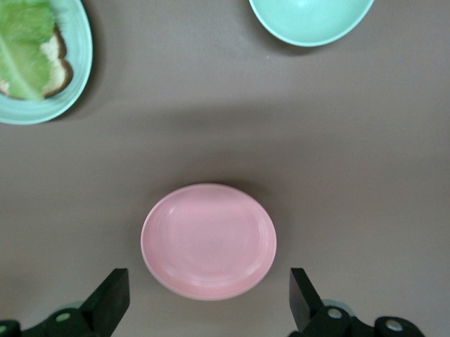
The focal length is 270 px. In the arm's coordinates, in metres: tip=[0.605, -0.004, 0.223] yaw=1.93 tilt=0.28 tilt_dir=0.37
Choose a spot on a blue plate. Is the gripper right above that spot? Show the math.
Blue plate: at (16, 111)
Going straight down, the gripper lands at: (218, 157)
Error right in the image ≈ -0.253 m
Error up in the image ≈ 0.069 m
Image right, in the arm's axes = (cos(yaw), sin(yaw)) = (cos(1.93), sin(1.93)) = (-0.352, 0.936)
Image up, in the arm's axes = (-sin(yaw), cos(yaw)) = (-0.936, -0.352)
Move = error right × image right + error up × image up = -0.253 × (-0.352, 0.936) + 0.069 × (-0.936, -0.352) = (0.024, -0.261) m
Goal = tip + move = (0.605, -0.004) + (0.024, -0.261) = (0.629, -0.265) m
Length of the move = √(0.024² + (-0.261)²) = 0.262 m
Lined up (within 0.02 m)? 0.262 ≥ 0.02, so no
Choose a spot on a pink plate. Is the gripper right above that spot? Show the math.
Pink plate: at (208, 238)
Going straight down, the gripper lands at: (218, 157)
Error right in the image ≈ -0.019 m
Error up in the image ≈ -0.128 m
Image right, in the arm's axes = (cos(yaw), sin(yaw)) = (cos(1.93), sin(1.93)) = (-0.352, 0.936)
Image up, in the arm's axes = (-sin(yaw), cos(yaw)) = (-0.936, -0.352)
Move = error right × image right + error up × image up = -0.019 × (-0.352, 0.936) + (-0.128) × (-0.936, -0.352) = (0.126, 0.027) m
Goal = tip + move = (0.605, -0.004) + (0.126, 0.027) = (0.731, 0.023) m
Length of the move = √(0.126² + 0.027²) = 0.129 m
Lined up (within 0.02 m)? 0.129 ≥ 0.02, so no
